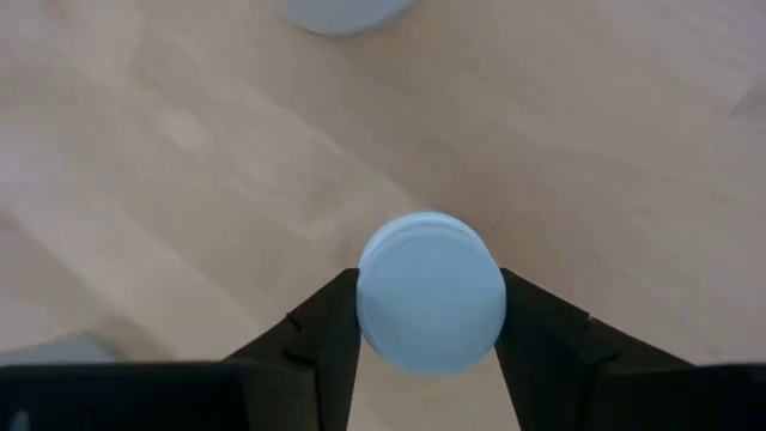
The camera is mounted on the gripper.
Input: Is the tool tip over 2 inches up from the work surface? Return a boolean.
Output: True.
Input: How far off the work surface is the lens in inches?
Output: 6.8
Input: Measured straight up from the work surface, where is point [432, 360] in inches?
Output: 3.4
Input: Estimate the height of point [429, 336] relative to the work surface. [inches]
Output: 3.4
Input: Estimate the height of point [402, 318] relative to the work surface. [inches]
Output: 3.4
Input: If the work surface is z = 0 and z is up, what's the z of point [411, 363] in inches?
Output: 3.4
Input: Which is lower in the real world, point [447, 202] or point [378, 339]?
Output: point [447, 202]
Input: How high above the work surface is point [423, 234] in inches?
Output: 3.4
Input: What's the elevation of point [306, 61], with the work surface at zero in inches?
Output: 0.0
